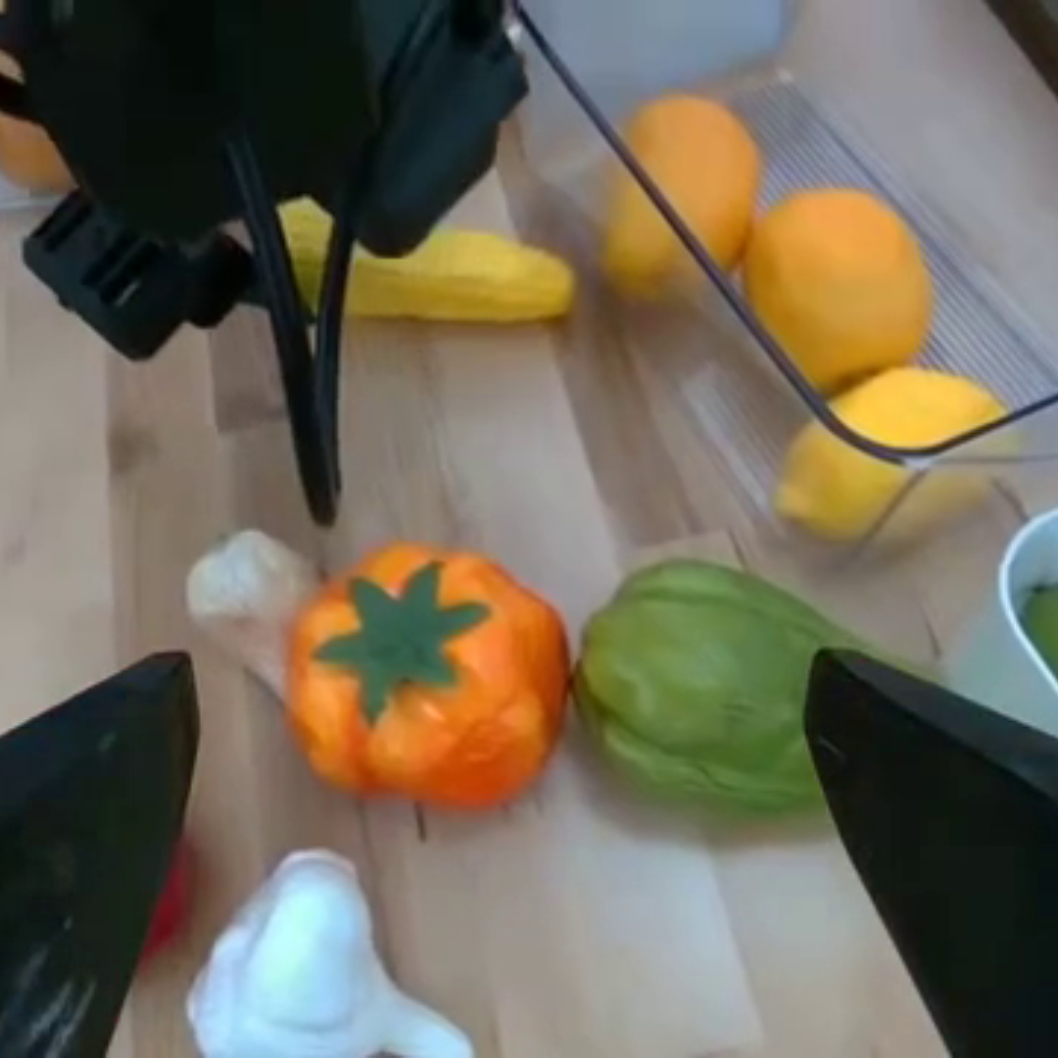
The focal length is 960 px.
Query: Reading the objects left to right like words in a sentence, does the green chayote come before or after the orange tomato seen at <427, 695>?
[A] after [B] before
Result: [A] after
Query: If a bug swapped left and right in a detector, which object would it wrongly call the left one, the green chayote or the orange tomato seen at <427, 695>?
[A] the orange tomato [B] the green chayote
Result: [B] the green chayote
Query: Cropping slivers off the image's upper edge, which object is lost sooner, the corn or the orange tomato seen at <427, 695>?
[A] the corn [B] the orange tomato
Result: [A] the corn
